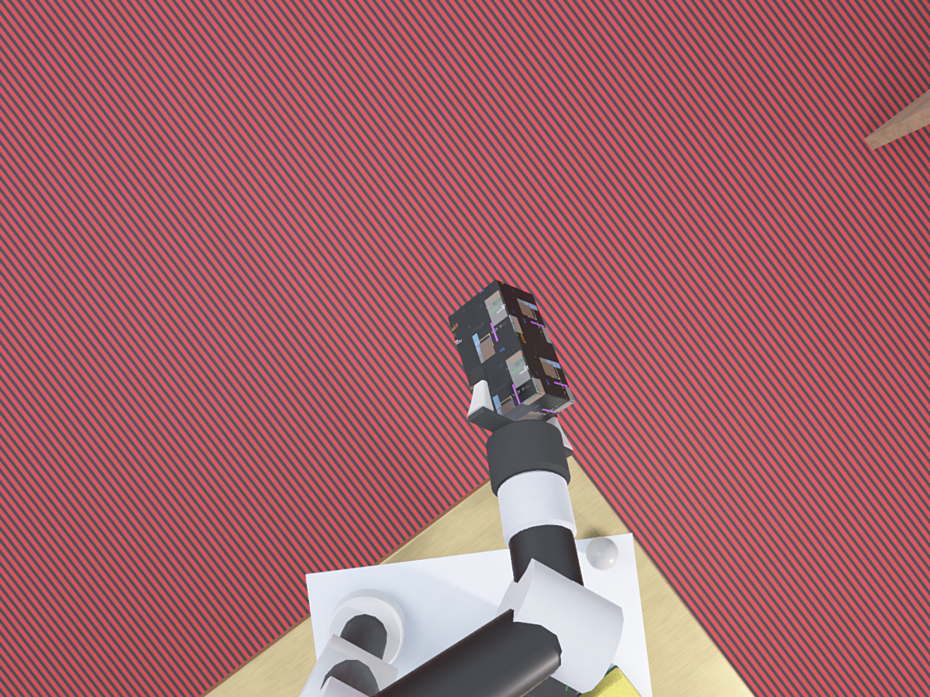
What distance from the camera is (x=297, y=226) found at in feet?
5.359

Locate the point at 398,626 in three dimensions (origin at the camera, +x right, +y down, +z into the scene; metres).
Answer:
(-0.079, 0.331, 0.856)

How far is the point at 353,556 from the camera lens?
1647 millimetres

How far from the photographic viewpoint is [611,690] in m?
0.861

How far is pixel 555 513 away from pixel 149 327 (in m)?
1.328

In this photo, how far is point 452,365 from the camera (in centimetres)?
164.0

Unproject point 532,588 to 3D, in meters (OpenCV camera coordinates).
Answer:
(0.050, 0.177, 0.529)

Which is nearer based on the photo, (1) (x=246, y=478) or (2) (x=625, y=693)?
(2) (x=625, y=693)

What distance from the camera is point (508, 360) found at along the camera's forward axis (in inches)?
27.16

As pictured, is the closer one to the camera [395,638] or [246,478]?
[395,638]

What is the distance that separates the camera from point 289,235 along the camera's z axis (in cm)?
163.4

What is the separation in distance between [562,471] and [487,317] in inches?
7.11

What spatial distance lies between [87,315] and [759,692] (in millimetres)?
1761

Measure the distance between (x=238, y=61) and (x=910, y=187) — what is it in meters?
1.549

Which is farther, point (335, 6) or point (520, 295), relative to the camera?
point (335, 6)

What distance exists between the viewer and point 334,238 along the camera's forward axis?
5.361 feet

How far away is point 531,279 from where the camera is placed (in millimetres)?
1636
